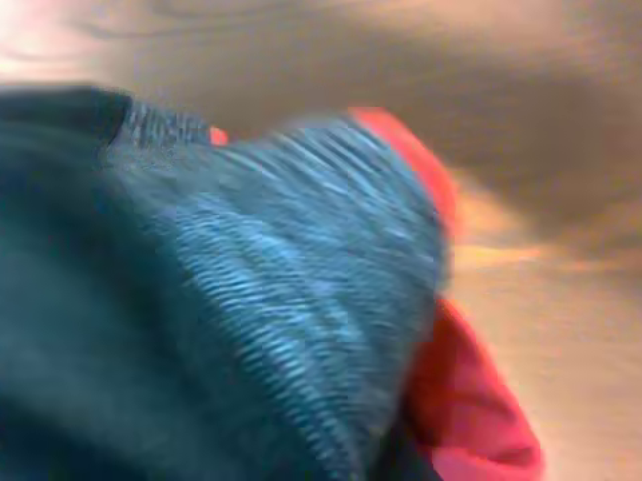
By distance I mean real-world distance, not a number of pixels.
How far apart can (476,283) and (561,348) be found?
0.173ft

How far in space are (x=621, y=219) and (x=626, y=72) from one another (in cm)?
8.4

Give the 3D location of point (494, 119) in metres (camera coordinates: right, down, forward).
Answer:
(0.103, -0.072, 0.250)

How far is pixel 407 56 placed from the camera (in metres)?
0.278

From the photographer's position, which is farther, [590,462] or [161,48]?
[161,48]

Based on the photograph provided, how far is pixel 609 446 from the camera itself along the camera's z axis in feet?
0.662

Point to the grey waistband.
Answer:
(294, 267)

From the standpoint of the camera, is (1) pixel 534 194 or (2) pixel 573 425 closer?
(2) pixel 573 425

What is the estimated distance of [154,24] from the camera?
36.5 centimetres

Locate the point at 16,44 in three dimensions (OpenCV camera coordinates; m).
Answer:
(-0.290, -0.188, 0.426)

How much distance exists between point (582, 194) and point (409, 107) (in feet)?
0.370

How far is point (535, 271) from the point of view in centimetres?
22.8

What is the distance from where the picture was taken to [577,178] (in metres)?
0.228

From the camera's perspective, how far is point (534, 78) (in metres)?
0.246

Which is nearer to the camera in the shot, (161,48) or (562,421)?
(562,421)

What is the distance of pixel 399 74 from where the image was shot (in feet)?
0.912

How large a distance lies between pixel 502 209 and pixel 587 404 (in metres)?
0.109

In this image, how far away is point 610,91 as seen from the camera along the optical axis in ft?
0.754
